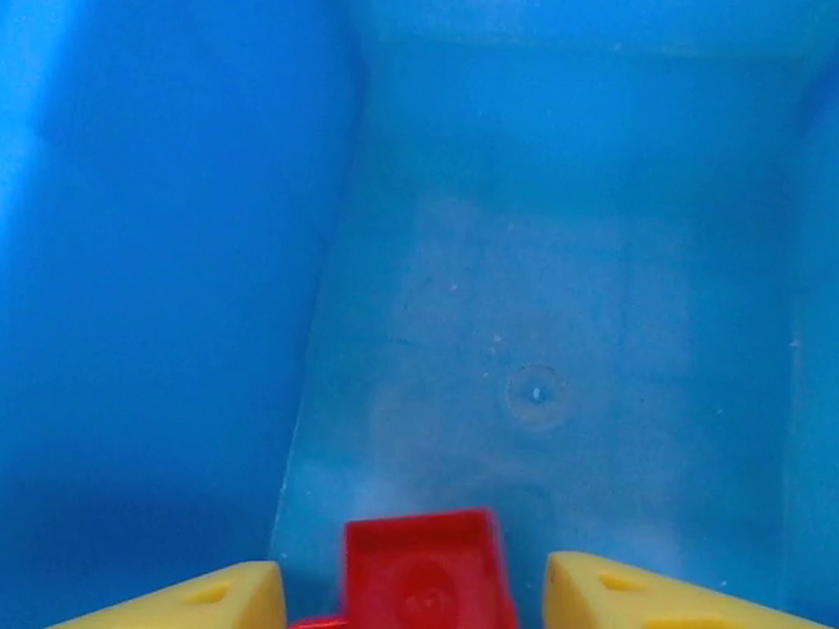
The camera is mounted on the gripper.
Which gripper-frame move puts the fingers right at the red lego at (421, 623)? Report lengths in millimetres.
Right 2 mm, down 30 mm, forward 20 mm
